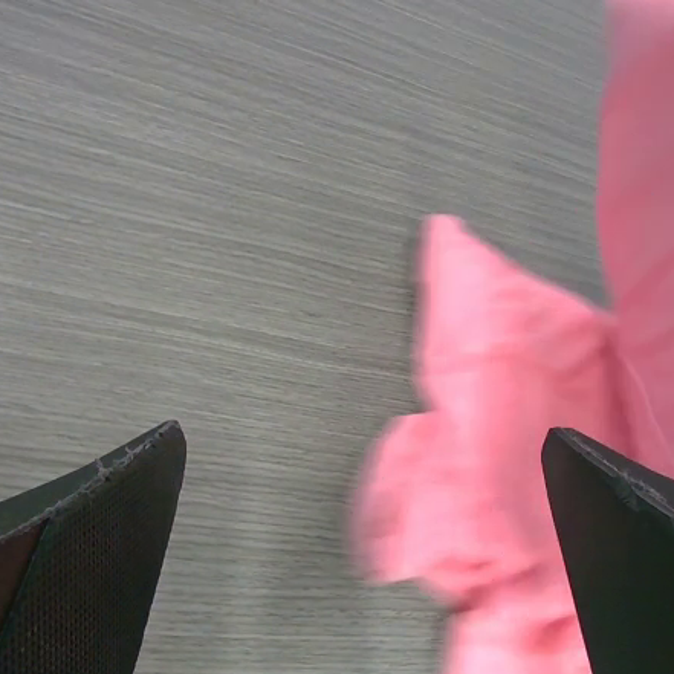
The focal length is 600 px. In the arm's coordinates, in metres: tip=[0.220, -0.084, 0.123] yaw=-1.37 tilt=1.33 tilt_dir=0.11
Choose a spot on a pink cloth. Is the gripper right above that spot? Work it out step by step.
Pink cloth: pixel (535, 505)
Where the gripper would land: (273, 524)
Offset right in the image ≈ 0.126 m
Offset up in the image ≈ 0.016 m
Image right, in the arm's axes = (cos(yaw), sin(yaw)) = (cos(-1.37), sin(-1.37)) = (0.199, -0.980)
Image up, in the arm's axes = (-sin(yaw), cos(yaw)) = (0.980, 0.199)
Move = offset right × image right + offset up × image up = 0.126 × (0.199, -0.980) + 0.016 × (0.980, 0.199) = (0.041, -0.120) m
Goal = tip + move = (0.220, -0.084) + (0.041, -0.120) = (0.261, -0.204) m
Length of the move = √(0.041² + (-0.120)²) = 0.127 m
Lined up (within 0.02 m)? 0.127 ≥ 0.02, so no
